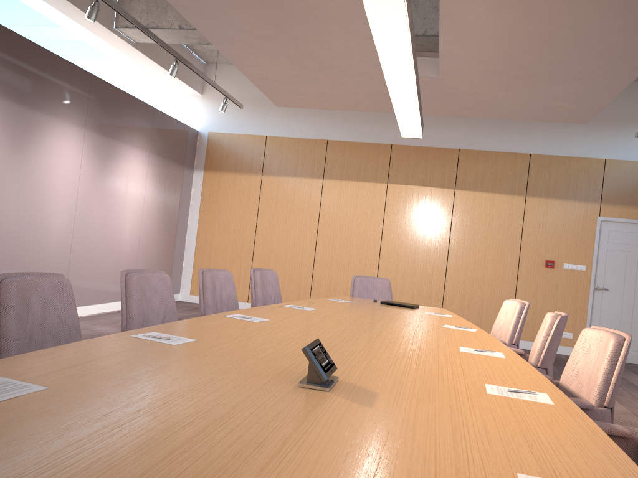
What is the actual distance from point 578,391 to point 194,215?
25.6 feet

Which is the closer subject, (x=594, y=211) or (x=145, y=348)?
(x=145, y=348)

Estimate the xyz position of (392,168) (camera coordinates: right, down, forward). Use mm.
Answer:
(1214, -1163, 9088)

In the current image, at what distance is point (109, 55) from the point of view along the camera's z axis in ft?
25.1

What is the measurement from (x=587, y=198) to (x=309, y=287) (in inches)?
181

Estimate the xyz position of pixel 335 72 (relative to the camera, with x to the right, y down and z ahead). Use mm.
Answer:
(176, -1781, 5903)

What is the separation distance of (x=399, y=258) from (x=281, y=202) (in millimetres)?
2224

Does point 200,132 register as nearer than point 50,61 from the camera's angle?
No

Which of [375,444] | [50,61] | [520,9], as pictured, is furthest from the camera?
[50,61]

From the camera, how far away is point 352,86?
633 centimetres

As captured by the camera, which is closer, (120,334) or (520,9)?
(120,334)

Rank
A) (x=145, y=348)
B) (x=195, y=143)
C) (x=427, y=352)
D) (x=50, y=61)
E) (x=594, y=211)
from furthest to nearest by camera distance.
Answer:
1. (x=195, y=143)
2. (x=594, y=211)
3. (x=50, y=61)
4. (x=427, y=352)
5. (x=145, y=348)

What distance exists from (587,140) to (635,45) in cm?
440

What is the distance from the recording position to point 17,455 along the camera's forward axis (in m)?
1.08

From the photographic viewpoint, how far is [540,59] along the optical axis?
4905mm

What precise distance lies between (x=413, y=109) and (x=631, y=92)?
5.74m

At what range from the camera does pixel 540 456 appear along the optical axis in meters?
1.41

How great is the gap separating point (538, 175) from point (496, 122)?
1.07 m

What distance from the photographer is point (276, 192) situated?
9.49 m

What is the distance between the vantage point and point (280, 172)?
31.1ft

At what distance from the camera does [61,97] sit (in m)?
6.32

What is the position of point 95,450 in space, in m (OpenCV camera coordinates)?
(-0.46, 0.44, 1.14)

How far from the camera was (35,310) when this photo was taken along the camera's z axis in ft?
8.15
